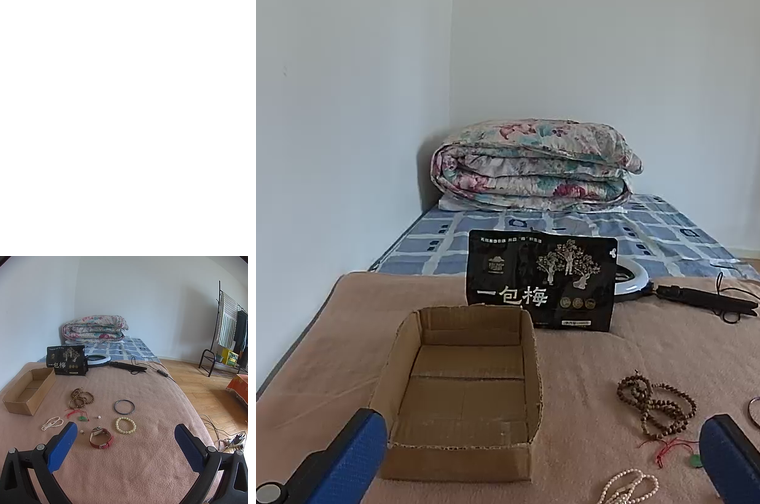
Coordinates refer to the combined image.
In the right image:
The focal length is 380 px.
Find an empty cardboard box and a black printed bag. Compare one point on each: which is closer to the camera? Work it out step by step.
Empty cardboard box: pixel (464, 405), depth ≈ 44.3 cm
Black printed bag: pixel (541, 288), depth ≈ 60.0 cm
Depths: 44.3 < 60.0
Closer to the camera: empty cardboard box
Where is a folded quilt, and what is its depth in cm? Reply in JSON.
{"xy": [538, 171], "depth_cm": 127.7}
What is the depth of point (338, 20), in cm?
50.7
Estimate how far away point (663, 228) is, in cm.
124.9
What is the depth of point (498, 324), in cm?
54.9
